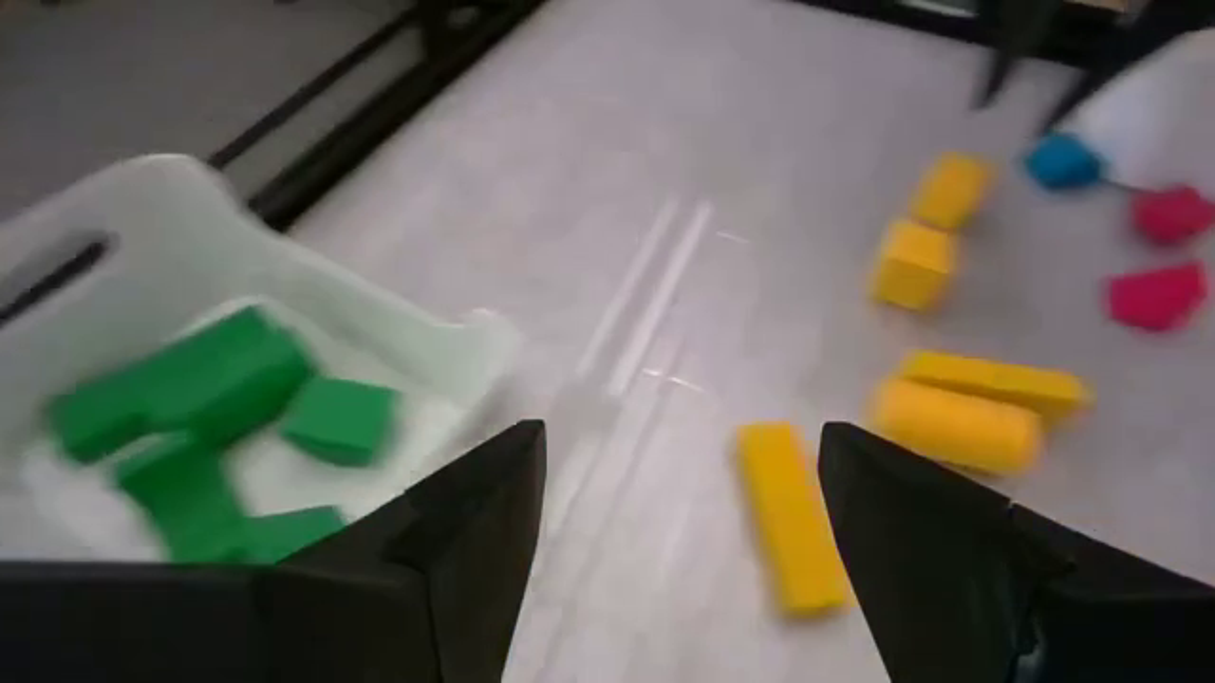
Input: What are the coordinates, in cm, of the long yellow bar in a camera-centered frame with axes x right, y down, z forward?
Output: 7.1, 6.5, 24.1
